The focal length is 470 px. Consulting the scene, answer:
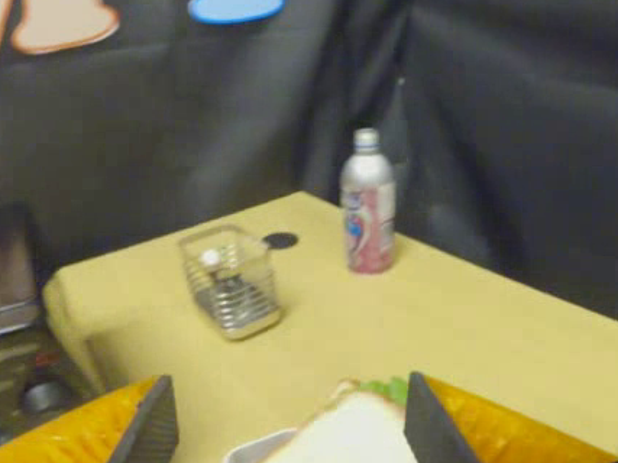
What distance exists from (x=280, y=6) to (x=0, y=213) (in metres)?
0.614

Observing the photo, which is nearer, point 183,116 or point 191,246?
point 191,246

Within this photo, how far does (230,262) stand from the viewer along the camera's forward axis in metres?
0.452

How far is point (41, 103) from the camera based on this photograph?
0.564 m

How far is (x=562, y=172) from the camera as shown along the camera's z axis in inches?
30.56

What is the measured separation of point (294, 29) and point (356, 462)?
0.765m

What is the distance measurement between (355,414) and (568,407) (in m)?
0.235

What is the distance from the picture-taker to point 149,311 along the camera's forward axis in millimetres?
513

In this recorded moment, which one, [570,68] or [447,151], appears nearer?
[570,68]

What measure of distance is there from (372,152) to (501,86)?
0.460m

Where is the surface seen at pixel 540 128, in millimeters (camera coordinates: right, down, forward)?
(426, -210, 778)

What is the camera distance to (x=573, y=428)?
0.317 metres

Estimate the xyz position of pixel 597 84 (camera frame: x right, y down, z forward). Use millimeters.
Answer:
(488, -273, 657)

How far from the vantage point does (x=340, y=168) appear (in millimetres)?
938

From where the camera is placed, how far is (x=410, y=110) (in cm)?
100.5

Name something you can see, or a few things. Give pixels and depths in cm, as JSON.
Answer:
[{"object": "tan table", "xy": [523, 337], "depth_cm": 43.1}]

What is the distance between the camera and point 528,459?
0.090m

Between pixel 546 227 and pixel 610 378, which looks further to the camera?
pixel 546 227
